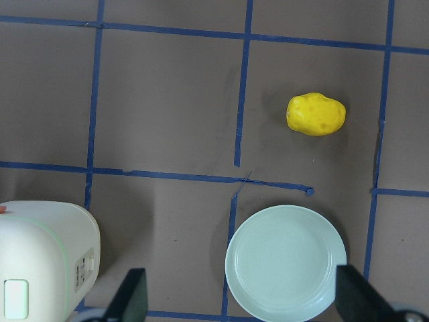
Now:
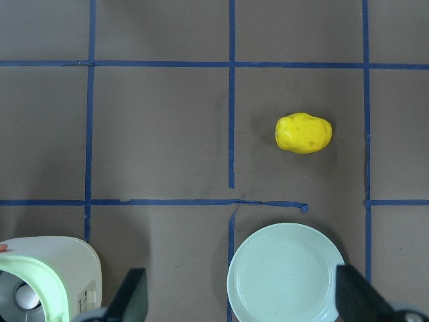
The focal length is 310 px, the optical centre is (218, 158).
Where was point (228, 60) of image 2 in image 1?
[243, 31]
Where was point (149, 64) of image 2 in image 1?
[160, 30]
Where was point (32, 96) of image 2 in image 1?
[36, 56]
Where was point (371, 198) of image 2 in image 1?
[378, 187]
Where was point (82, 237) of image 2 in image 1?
[82, 204]
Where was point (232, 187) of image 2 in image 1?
[238, 165]
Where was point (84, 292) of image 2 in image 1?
[82, 259]
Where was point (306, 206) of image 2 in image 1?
[311, 189]
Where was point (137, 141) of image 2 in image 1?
[143, 111]
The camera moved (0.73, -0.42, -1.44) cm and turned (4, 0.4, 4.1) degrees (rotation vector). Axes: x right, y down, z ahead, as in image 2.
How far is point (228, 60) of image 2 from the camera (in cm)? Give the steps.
In image 1: (243, 31)
Lens distortion: small
With the camera's turn undone = (243, 31) rotated by (-4, -0.4, -4.1) degrees = (232, 54)
Disparity in y = 54 − 60 = -6 px, too small to triangulate
Estimated depth ≈ 53.7 cm
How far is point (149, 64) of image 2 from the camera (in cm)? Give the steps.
In image 1: (160, 30)
Lens distortion: small
With the camera's turn undone = (160, 30) rotated by (-4, -0.4, -4.1) degrees = (151, 59)
Disparity in y = 59 − 64 = -5 px, too small to triangulate
Estimated depth ≈ 53.4 cm
